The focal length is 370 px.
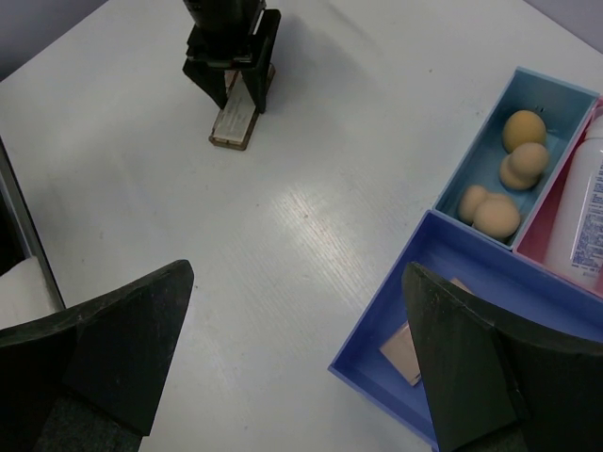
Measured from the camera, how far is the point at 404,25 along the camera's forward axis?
1.579 ft

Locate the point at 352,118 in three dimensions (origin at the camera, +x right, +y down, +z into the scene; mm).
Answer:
(53, -131, 459)

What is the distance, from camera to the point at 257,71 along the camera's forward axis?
0.414 m

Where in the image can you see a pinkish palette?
(410, 349)

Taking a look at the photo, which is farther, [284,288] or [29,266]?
[29,266]

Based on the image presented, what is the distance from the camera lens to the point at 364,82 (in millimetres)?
470

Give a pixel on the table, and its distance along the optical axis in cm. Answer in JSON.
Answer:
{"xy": [226, 217], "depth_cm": 45.8}

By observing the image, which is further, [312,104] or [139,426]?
[312,104]

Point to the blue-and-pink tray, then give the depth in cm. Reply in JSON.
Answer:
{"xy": [377, 321], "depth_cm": 37.8}

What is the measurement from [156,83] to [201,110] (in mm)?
100

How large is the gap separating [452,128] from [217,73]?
0.293 m

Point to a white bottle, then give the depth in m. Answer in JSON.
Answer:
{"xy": [584, 217], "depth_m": 0.308}

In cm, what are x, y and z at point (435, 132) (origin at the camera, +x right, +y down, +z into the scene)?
(14.7, -10.6, 42.9)

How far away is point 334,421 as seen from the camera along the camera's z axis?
1.195ft

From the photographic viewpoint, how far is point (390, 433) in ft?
1.151

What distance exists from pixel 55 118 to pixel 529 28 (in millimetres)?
686

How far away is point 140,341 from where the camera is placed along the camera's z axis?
107mm

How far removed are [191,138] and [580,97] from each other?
444mm

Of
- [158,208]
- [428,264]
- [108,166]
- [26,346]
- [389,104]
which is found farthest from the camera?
[108,166]

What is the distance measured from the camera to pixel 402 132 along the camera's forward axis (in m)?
0.438

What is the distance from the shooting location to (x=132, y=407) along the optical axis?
10.2 cm
